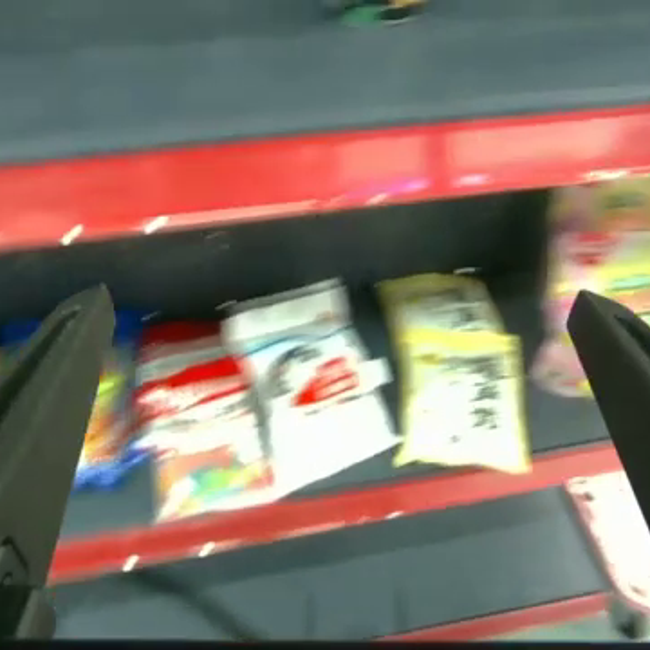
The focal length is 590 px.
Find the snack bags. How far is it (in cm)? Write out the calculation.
Location: (446, 389)
Opposite edges: (400, 380), (522, 367)
Size in pixels = √((522 − 400)² + (380 − 367)²) = 123 px
Actual size ≈ 14.6 cm
Depth = focal length × actual size ÷ size in pixels = 590 × 14.6 ÷ 123 = 70.0 cm
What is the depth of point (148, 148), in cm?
30.7
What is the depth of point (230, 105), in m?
0.335
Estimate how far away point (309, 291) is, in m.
0.759
